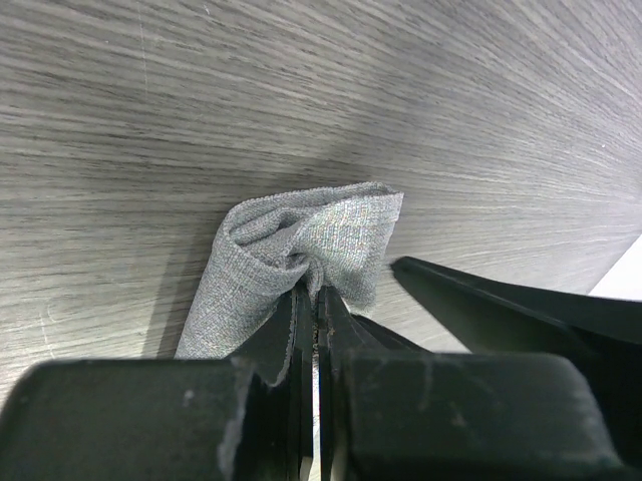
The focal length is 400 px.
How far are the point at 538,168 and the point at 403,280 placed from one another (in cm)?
13.1

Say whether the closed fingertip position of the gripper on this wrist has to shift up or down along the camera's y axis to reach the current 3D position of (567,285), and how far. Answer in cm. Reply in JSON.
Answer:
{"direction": "down", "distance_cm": 3.6}

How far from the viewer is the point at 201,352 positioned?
13.7 cm

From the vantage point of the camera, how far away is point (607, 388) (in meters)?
0.12

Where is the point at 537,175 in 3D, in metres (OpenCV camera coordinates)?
(0.131, -0.041, 0.238)

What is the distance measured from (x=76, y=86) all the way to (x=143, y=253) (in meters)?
0.05

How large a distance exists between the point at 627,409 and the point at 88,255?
165 mm

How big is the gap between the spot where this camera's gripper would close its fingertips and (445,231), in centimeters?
9.8

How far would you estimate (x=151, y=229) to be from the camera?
11.1 cm

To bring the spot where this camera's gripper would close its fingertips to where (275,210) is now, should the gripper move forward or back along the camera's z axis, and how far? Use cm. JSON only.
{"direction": "back", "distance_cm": 2.5}

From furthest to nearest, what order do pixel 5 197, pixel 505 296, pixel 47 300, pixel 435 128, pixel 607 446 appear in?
pixel 435 128, pixel 505 296, pixel 47 300, pixel 5 197, pixel 607 446

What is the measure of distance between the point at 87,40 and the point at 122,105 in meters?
0.01

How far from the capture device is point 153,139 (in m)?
0.10

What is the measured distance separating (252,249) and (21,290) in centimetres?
6.0

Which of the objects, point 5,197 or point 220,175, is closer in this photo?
point 5,197

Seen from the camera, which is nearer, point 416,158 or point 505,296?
point 505,296

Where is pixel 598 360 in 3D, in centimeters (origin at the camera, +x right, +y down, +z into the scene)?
(8.4, 3.6, 11.8)

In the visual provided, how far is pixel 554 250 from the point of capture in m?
0.36

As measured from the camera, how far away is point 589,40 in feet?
0.59

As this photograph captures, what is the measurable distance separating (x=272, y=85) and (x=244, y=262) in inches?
1.99

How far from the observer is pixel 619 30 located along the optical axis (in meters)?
0.19

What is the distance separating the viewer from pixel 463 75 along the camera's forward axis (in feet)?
0.48

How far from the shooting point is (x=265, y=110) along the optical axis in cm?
10.8

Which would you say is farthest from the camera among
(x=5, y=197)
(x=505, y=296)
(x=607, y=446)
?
(x=505, y=296)

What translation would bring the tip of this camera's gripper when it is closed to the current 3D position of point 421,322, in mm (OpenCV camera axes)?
(73, 37, 125)

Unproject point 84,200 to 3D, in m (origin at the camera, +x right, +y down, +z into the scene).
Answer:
(-0.058, -0.010, 0.095)
